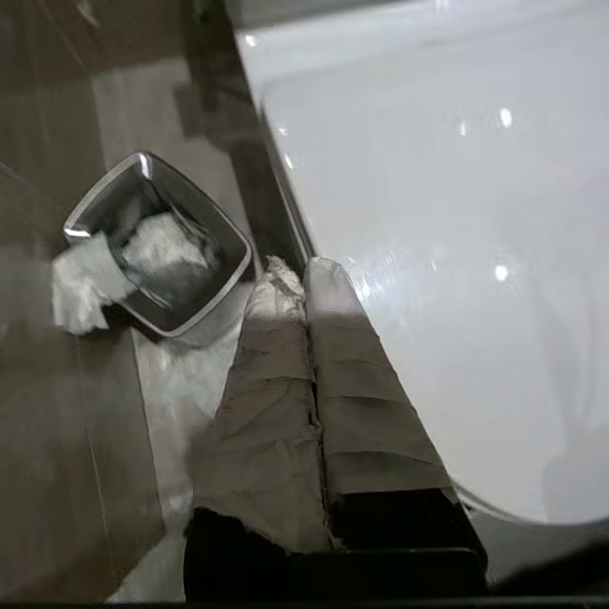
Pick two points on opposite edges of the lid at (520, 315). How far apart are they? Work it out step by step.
Physical size ≈ 47.0 cm
Edges: (453, 42), (571, 522)
Apparent size = sqrt((571 - 453)^2 + (522 - 42)^2) = 494 px
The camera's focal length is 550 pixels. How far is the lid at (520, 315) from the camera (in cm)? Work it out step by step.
Distance = focal length * physical size / apparent size = 550 * 47.0 / 494 = 52.3 cm
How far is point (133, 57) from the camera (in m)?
1.017
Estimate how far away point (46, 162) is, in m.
0.730
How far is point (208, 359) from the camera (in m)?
0.963
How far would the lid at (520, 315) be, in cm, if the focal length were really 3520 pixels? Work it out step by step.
Distance = focal length * physical size / apparent size = 3520 * 47.0 / 494 = 334.9 cm
